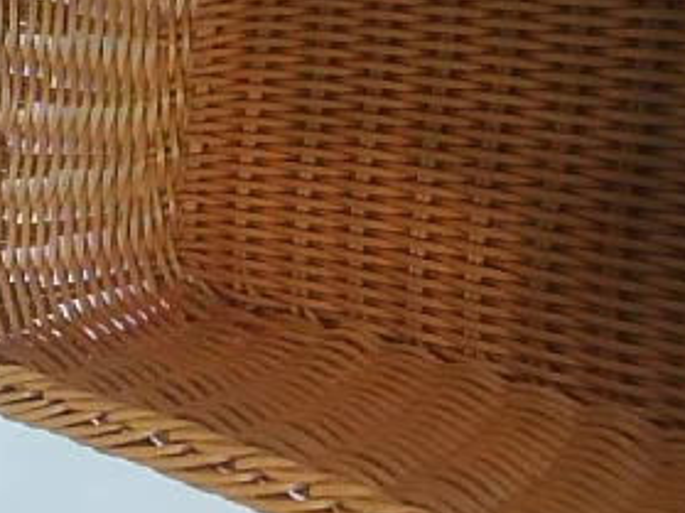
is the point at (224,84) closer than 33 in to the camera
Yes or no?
yes
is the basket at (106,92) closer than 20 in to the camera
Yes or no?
yes
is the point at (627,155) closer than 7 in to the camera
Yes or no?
no
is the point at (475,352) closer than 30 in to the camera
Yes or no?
yes
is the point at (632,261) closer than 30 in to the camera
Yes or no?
yes
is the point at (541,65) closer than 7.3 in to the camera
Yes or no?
no
